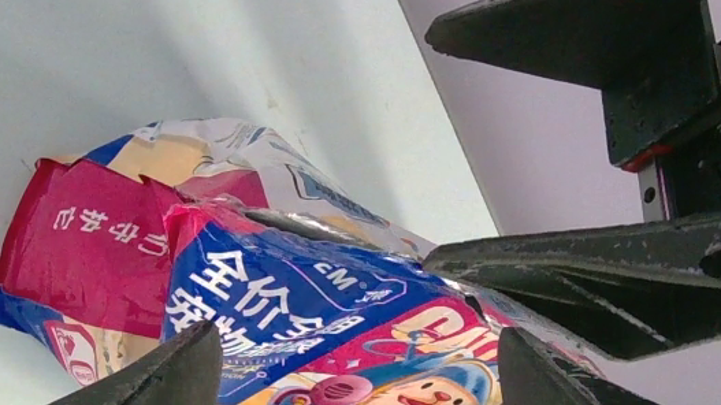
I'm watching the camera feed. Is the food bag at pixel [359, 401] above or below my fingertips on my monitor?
below
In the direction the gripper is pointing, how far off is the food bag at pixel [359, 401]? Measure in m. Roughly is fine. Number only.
0.07
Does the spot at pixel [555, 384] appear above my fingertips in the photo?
no
